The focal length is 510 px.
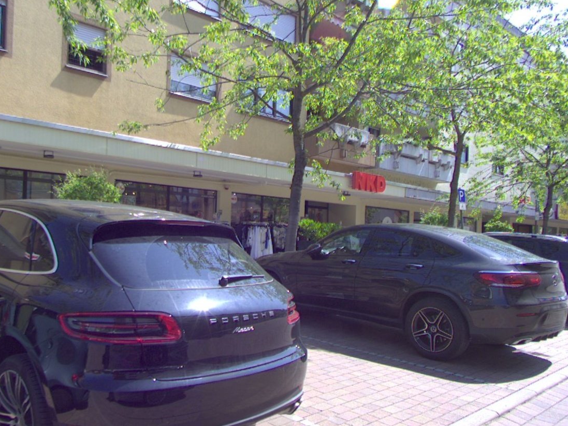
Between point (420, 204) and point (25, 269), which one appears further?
point (420, 204)

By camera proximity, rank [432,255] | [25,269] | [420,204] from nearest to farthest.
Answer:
[25,269]
[432,255]
[420,204]

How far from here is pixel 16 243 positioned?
3.24 metres

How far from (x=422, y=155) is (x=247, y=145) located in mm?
10298

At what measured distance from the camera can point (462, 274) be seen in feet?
21.1

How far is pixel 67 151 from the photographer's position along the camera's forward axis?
455 inches

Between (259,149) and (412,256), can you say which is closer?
(412,256)

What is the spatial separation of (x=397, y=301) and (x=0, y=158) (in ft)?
32.0

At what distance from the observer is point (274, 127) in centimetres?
1887

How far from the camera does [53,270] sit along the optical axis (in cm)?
280

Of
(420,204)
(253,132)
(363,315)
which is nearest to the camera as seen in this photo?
(363,315)

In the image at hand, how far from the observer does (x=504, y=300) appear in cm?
614

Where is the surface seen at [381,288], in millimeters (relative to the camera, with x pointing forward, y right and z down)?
(7060, 1253, 960)

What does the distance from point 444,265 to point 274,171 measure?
31.6 feet

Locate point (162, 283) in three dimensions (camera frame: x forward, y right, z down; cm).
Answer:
(344, -84, 47)

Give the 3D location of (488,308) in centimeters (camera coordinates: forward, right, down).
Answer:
(621, 225, 104)

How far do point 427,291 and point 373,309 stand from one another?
0.74 metres

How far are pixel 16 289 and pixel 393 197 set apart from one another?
21846mm

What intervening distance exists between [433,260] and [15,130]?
826cm

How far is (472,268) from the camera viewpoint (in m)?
6.43

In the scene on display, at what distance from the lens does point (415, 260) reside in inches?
273

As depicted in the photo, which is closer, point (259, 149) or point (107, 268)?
point (107, 268)

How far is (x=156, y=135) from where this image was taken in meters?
15.0
